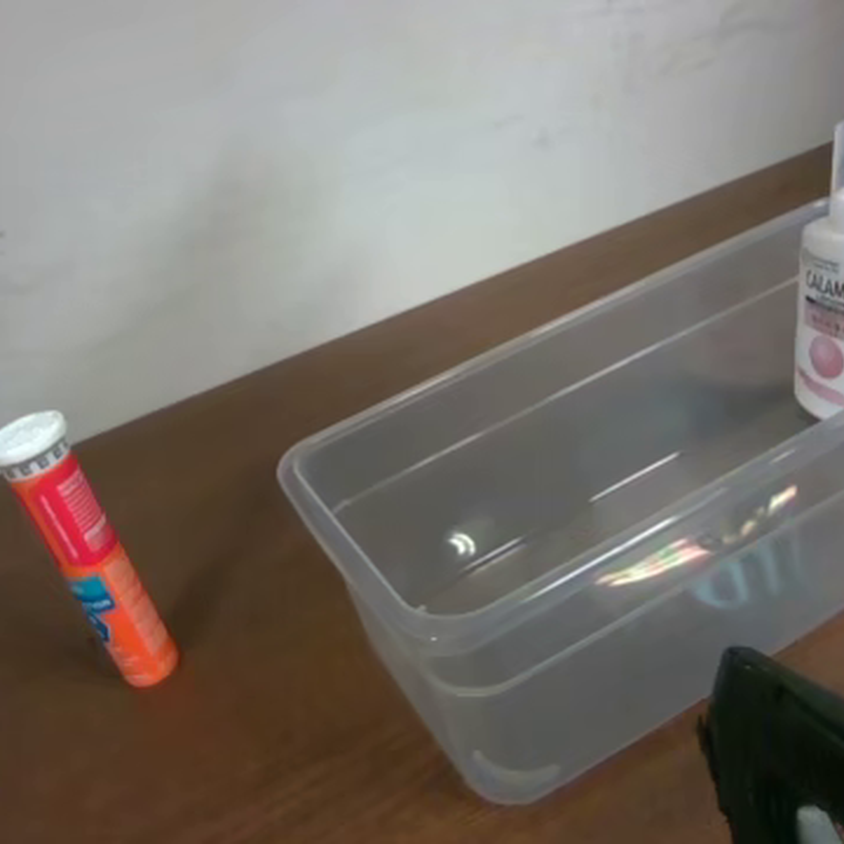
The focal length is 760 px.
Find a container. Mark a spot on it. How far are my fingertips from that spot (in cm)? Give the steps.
Where the fingertips would meet: at (338, 693), depth: about 9.5 cm
Container: at (591, 514), depth: about 36.9 cm
Forward = object depth - fingertip depth = 36.9 - 9.5 = 27.4 cm
Right of the fingertips: about 12.0 cm
Down from the fingertips: about 1.0 cm
Distance = sqrt(forward^2 + right^2 + down^2) = sqrt(27.4^2 + 12.0^2 + 1.0^2) = 29.9 cm
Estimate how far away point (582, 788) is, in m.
0.256
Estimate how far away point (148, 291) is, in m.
0.585
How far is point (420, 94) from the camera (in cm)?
59.1
